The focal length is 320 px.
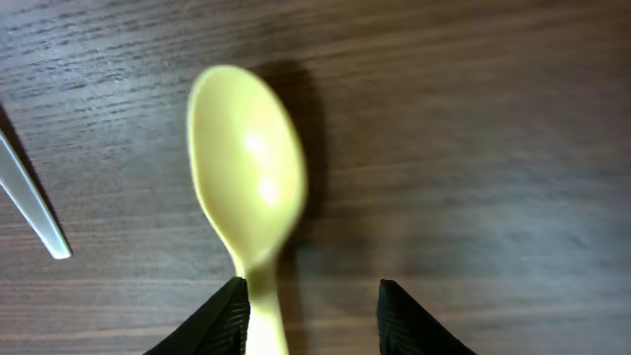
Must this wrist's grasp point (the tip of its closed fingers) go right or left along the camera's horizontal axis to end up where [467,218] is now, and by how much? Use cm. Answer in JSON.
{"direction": "right", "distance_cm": 4.7}

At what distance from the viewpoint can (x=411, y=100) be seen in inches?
3.41

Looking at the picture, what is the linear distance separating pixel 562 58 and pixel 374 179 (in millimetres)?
56

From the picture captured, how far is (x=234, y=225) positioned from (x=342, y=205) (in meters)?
0.03

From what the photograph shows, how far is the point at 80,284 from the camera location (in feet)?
0.41

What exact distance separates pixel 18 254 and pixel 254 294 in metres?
0.10

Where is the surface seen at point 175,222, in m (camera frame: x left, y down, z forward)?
(0.047, 0.016, 0.110)

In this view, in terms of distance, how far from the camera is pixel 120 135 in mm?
102

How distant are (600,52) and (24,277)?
20.7 centimetres

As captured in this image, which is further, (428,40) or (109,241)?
(109,241)

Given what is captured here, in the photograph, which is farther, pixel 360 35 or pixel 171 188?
pixel 171 188

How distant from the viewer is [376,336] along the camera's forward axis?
11.5cm

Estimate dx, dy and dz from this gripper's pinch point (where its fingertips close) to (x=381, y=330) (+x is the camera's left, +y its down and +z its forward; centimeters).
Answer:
(-1.9, 0.8, -0.6)

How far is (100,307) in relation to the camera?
0.13 m

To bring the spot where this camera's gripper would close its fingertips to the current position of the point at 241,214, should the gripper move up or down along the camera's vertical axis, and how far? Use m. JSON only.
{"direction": "up", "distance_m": 0.024}

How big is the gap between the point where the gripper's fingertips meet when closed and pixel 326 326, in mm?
30

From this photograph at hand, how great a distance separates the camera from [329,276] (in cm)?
10.9

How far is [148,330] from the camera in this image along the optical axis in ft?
0.43

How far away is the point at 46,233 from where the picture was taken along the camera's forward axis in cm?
11.9

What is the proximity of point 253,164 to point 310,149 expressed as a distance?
0.056 feet

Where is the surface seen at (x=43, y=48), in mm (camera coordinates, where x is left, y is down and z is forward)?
(81, -39, 96)

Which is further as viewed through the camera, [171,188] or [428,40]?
[171,188]

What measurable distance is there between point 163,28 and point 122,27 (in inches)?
0.49

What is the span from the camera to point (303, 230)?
104 millimetres

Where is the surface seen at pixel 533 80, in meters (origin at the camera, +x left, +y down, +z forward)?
(-0.057, -0.025, 0.081)
